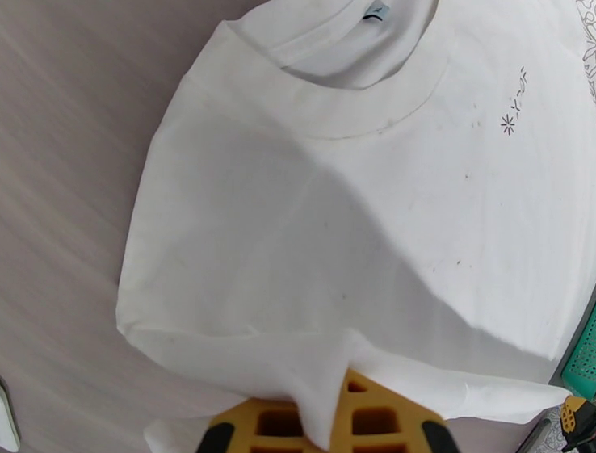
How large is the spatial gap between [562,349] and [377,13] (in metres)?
0.633

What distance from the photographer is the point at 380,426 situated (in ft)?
0.229

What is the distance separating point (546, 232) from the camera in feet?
0.993

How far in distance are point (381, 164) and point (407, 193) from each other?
2.7 centimetres

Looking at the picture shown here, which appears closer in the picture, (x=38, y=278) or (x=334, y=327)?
(x=38, y=278)

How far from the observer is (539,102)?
0.259 m

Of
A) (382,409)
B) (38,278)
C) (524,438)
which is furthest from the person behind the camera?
(524,438)

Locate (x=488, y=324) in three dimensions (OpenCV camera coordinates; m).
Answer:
(0.181, 0.094, 0.276)

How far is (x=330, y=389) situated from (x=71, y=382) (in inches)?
6.12

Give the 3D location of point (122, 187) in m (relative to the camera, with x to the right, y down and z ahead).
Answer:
(-0.078, -0.017, 0.135)

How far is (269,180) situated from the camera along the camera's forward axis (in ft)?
0.532

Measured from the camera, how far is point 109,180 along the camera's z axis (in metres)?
0.131

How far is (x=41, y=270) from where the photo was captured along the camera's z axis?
0.402ft

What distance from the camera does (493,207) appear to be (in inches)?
9.53

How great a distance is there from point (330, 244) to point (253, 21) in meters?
0.123

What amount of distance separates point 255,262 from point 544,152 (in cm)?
31.1

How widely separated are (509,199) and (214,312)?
0.829ft

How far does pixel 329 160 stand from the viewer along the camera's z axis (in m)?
0.173

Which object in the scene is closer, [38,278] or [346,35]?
[38,278]

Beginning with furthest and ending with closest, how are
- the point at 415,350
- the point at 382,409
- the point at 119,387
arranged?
1. the point at 415,350
2. the point at 119,387
3. the point at 382,409

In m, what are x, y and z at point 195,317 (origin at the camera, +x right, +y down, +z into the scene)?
(-0.051, 0.044, 0.157)

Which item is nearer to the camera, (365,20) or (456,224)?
(365,20)

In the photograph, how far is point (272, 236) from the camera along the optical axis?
16.8 centimetres
